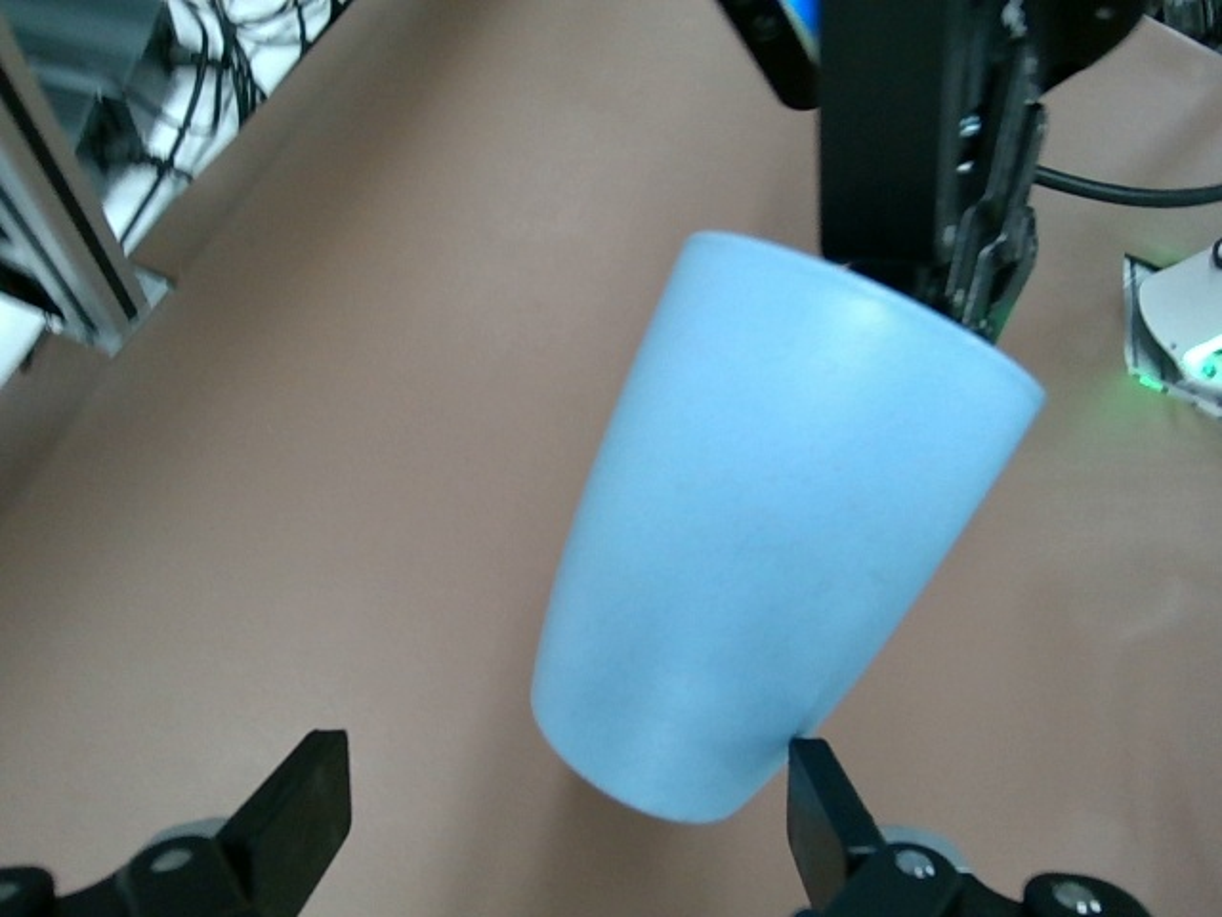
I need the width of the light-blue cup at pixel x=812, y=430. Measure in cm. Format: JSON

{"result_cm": 6.8}

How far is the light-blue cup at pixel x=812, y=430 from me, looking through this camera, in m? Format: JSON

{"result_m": 0.126}

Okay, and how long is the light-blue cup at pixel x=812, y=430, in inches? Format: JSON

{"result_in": 4.4}

